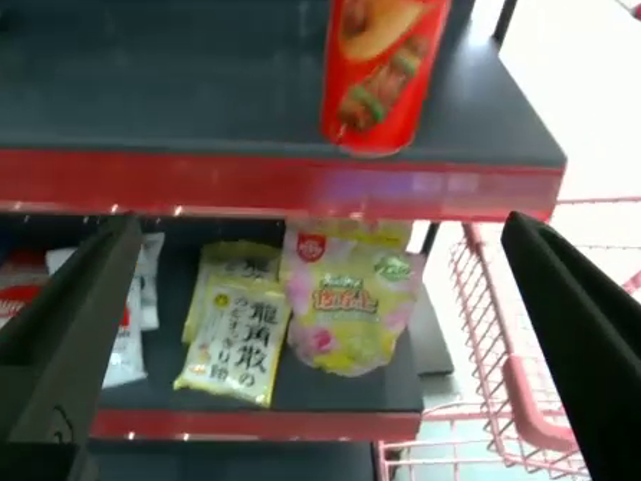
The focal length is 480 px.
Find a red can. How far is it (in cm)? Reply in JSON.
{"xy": [388, 19], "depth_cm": 24.9}
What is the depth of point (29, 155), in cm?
31.1
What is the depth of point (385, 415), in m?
0.63
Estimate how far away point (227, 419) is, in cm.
63.1
